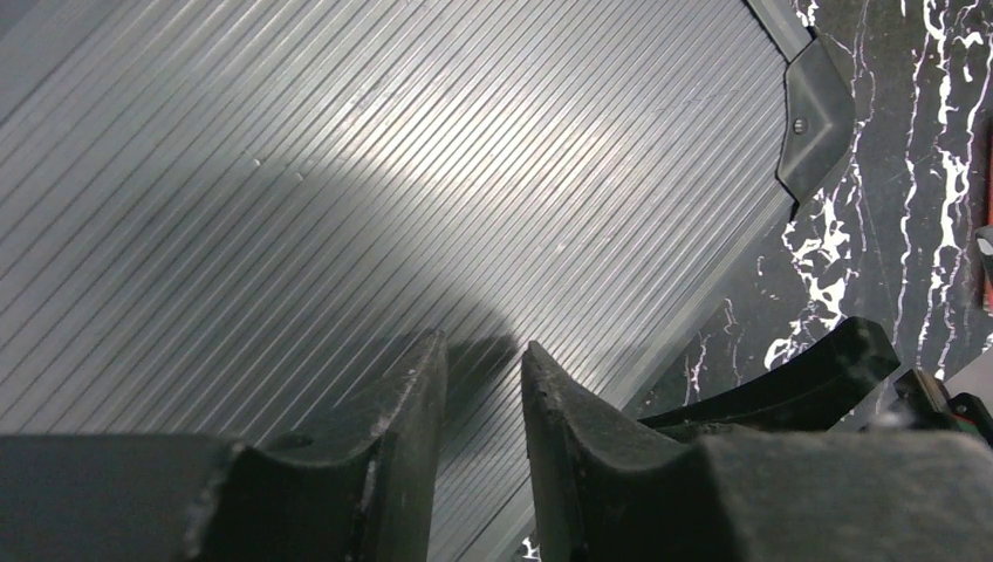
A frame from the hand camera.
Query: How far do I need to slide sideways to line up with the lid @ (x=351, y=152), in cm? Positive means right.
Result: -3.4
